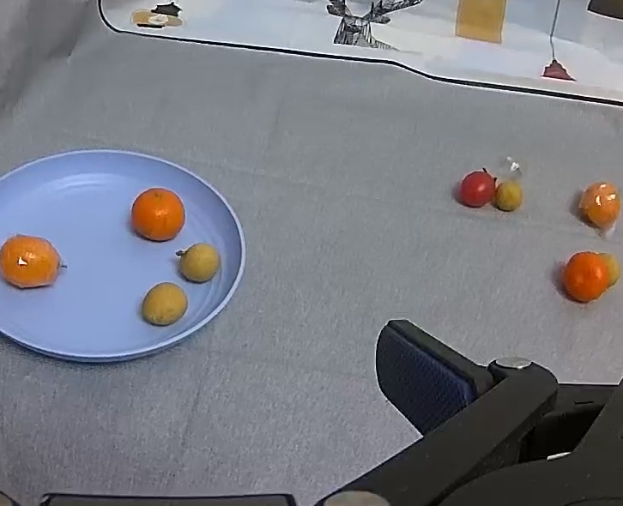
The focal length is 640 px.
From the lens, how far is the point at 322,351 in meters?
0.419

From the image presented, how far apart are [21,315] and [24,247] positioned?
45 mm

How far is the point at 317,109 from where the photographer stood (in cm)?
61.5

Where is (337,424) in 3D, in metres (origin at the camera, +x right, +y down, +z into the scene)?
(0.019, 0.104, 0.382)

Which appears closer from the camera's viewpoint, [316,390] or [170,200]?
[316,390]

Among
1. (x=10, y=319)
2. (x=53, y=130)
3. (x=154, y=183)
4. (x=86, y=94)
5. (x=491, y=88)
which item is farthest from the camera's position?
(x=491, y=88)

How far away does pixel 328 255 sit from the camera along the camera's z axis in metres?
0.484

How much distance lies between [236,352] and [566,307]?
10.26 inches

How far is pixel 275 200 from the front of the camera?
518 millimetres

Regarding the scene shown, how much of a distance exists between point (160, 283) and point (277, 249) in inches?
3.78

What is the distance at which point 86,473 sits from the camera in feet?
1.080

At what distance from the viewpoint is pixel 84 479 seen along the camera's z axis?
328 mm

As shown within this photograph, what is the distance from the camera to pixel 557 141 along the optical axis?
0.629 m

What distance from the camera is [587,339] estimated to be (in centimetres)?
45.8

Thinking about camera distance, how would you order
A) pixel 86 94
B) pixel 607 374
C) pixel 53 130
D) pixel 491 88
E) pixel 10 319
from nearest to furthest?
pixel 10 319 → pixel 607 374 → pixel 53 130 → pixel 86 94 → pixel 491 88

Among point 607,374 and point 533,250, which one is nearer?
point 607,374

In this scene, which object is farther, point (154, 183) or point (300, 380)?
point (154, 183)

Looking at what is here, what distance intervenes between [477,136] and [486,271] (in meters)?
0.180

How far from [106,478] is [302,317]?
0.171 m

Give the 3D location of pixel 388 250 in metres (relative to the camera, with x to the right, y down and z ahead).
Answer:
(0.060, -0.001, 0.497)

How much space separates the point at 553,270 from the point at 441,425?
18.27 inches

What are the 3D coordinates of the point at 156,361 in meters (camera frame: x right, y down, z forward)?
(-0.094, 0.069, 0.388)

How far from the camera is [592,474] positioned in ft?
0.221
